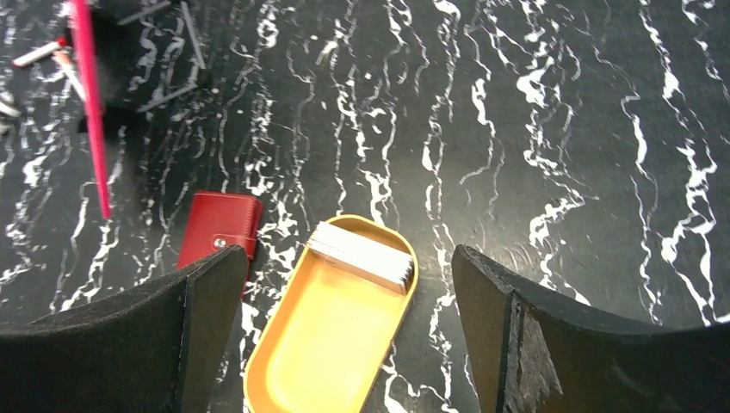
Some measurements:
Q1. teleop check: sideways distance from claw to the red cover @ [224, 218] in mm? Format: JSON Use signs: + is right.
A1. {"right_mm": -133}

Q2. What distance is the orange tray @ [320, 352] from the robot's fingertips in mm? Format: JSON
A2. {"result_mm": 227}

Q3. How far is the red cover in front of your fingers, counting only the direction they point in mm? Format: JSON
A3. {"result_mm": 154}

